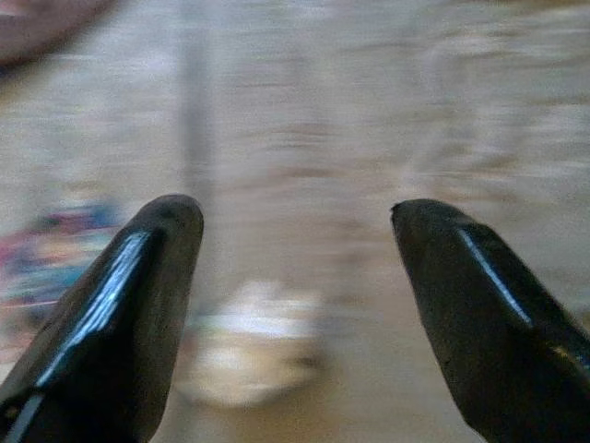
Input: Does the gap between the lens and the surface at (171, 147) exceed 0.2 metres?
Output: Yes.
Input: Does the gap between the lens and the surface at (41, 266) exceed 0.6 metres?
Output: No.
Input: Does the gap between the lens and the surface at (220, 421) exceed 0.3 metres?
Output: No.
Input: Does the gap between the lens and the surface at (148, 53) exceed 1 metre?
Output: No.
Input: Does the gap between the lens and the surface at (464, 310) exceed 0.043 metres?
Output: Yes.
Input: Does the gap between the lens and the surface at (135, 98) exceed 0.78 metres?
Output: No.
